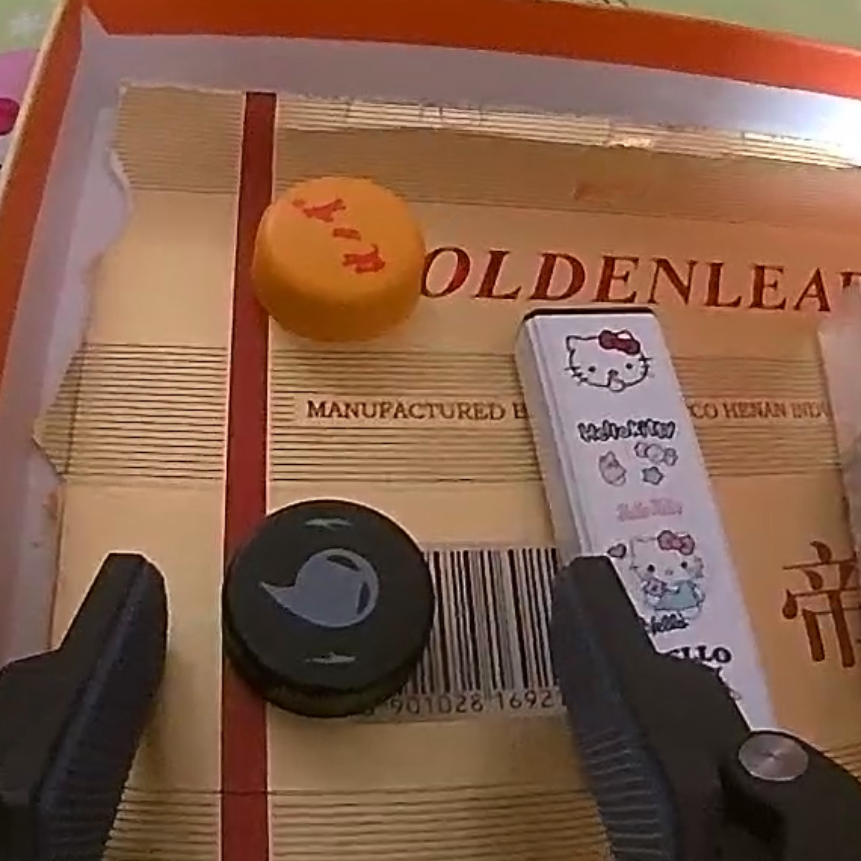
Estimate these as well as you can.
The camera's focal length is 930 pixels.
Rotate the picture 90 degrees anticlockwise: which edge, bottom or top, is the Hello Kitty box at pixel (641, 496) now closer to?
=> top
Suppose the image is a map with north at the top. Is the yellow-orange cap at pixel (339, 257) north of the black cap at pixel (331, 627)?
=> yes
